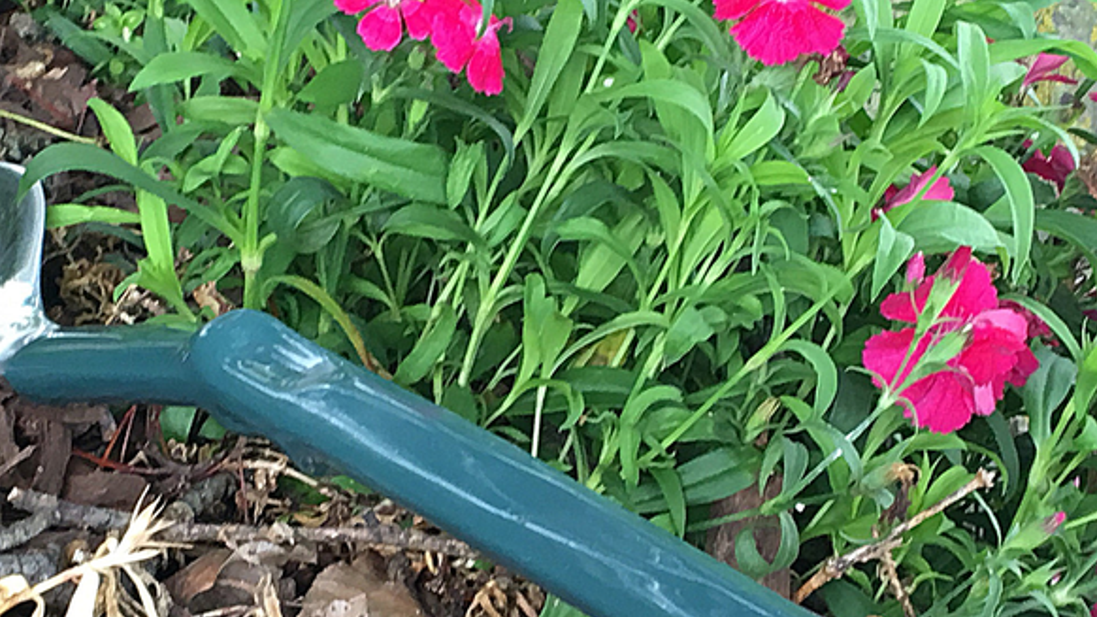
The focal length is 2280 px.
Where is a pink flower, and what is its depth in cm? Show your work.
Position in the image: (962, 342)
Endpoints: (915, 423), (988, 268)
Size in the image = sqrt((988 - 915)^2 + (423 - 268)^2) = 171 px
Actual size ≈ 4.0 cm
Distance from the camera = focal length * actual size / size in the image = 2280 * 4.0 / 171 = 53.3 cm
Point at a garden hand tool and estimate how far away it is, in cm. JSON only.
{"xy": [506, 512], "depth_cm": 50.1}
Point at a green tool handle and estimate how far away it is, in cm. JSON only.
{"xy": [438, 480], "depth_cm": 51.0}
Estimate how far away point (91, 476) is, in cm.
61.4
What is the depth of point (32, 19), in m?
0.774
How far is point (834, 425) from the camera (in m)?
0.586
